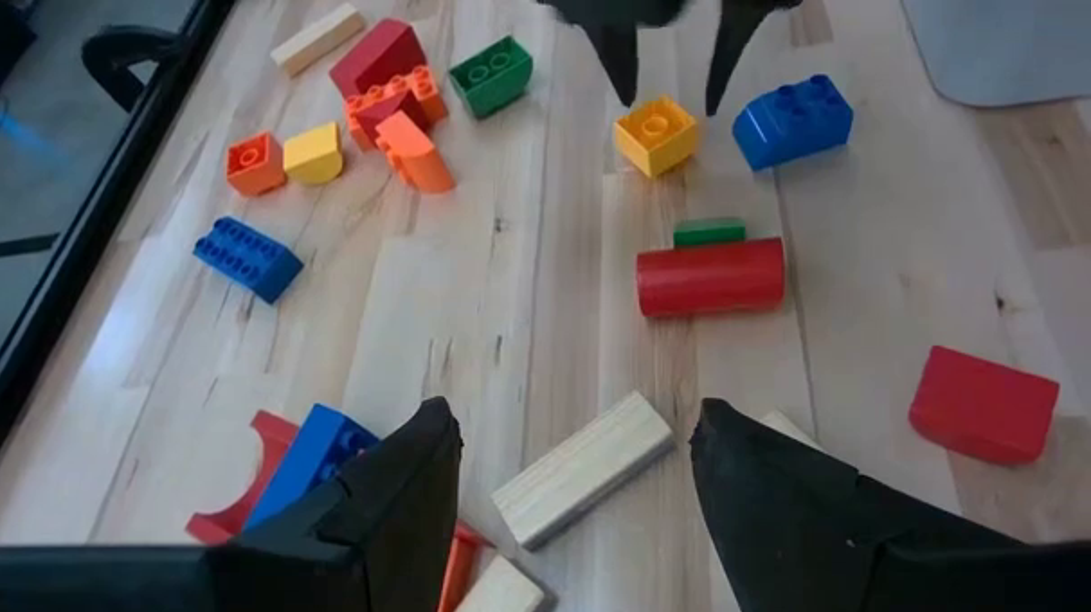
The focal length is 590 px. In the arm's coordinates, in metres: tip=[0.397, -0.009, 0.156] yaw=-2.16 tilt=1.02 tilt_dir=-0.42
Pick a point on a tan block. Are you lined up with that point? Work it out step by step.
Tan block: pixel (582, 472)
Spot straight below the gripper: (649, 597)
Offset right in the image ≈ -0.019 m
Offset up in the image ≈ 0.044 m
Image right, in the arm's axes = (cos(yaw), sin(yaw)) = (cos(-2.16), sin(-2.16)) = (-0.556, -0.831)
Image up, in the arm's axes = (-sin(yaw), cos(yaw)) = (0.831, -0.556)
Move = offset right × image right + offset up × image up = -0.019 × (-0.556, -0.831) + 0.044 × (0.831, -0.556) = (0.047, -0.009) m
New position = tip + move = (0.397, -0.009) + (0.047, -0.009) = (0.444, -0.018) m
Length of the move = √(0.047² + (-0.009)²) = 0.048 m
Lined up (within 0.02 m)? 0.048 ≥ 0.02, so no
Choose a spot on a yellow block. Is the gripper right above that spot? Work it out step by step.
Yellow block: pixel (656, 134)
Spot straight below the gripper: (649, 597)
Offset right in the image ≈ 0.037 m
Offset up in the image ≈ 0.213 m
Image right, in the arm's axes = (cos(yaw), sin(yaw)) = (cos(-2.16), sin(-2.16)) = (-0.556, -0.831)
Image up, in the arm's axes = (-sin(yaw), cos(yaw)) = (0.831, -0.556)
Move = offset right × image right + offset up × image up = 0.037 × (-0.556, -0.831) + 0.213 × (0.831, -0.556) = (0.156, -0.149) m
New position = tip + move = (0.397, -0.009) + (0.156, -0.149) = (0.553, -0.158) m
Length of the move = √(0.156² + (-0.149)²) = 0.216 m
Lined up (within 0.02 m)? 0.216 ≥ 0.02, so no
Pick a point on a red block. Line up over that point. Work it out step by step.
Red block: pixel (980, 404)
Spot straight below the gripper: (649, 597)
Offset right in the image ≈ 0.124 m
Offset up in the image ≈ 0.050 m
Image right, in the arm's axes = (cos(yaw), sin(yaw)) = (cos(-2.16), sin(-2.16)) = (-0.556, -0.831)
Image up, in the arm's axes = (-sin(yaw), cos(yaw)) = (0.831, -0.556)
Move = offset right × image right + offset up × image up = 0.124 × (-0.556, -0.831) + 0.050 × (0.831, -0.556) = (-0.027, -0.131) m
New position = tip + move = (0.397, -0.009) + (-0.027, -0.131) = (0.370, -0.140) m
Length of the move = √((-0.027)² + (-0.131)²) = 0.134 m
Lined up already (within 0.02 m)? 0.134 ≥ 0.02, so no
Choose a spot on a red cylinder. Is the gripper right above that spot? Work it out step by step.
Red cylinder: pixel (710, 276)
Spot straight below the gripper: (649, 597)
Offset right in the image ≈ 0.046 m
Offset up in the image ≈ 0.118 m
Image right, in the arm's axes = (cos(yaw), sin(yaw)) = (cos(-2.16), sin(-2.16)) = (-0.556, -0.831)
Image up, in the arm's axes = (-sin(yaw), cos(yaw)) = (0.831, -0.556)
Move = offset right × image right + offset up × image up = 0.046 × (-0.556, -0.831) + 0.118 × (0.831, -0.556) = (0.072, -0.104) m
New position = tip + move = (0.397, -0.009) + (0.072, -0.104) = (0.469, -0.113) m
Length of the move = √(0.072² + (-0.104)²) = 0.126 m
Lined up (within 0.02 m)? 0.126 ≥ 0.02, so no
